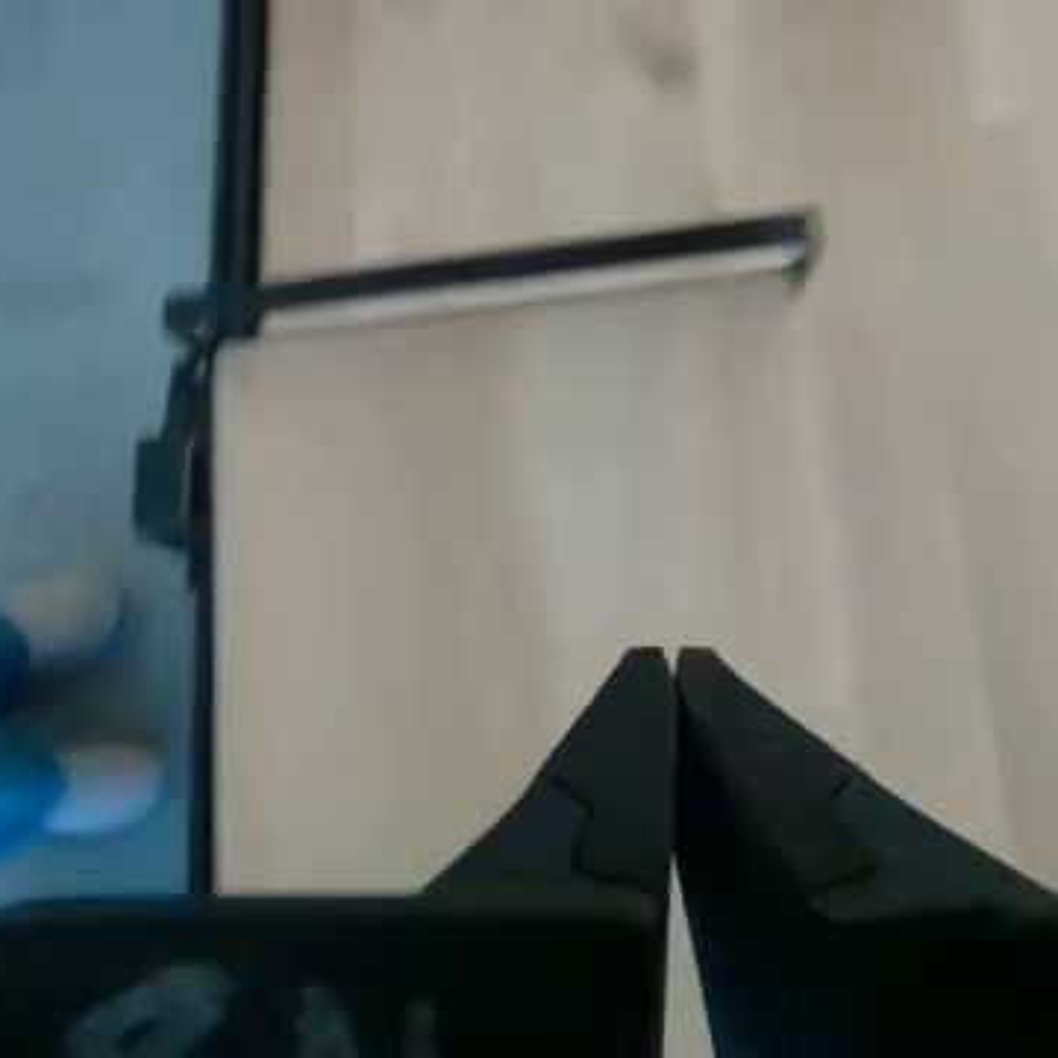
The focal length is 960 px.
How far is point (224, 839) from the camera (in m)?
0.290
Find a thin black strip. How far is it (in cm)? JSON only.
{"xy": [786, 230], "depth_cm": 28.7}
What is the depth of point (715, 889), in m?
0.088
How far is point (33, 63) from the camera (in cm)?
149.3
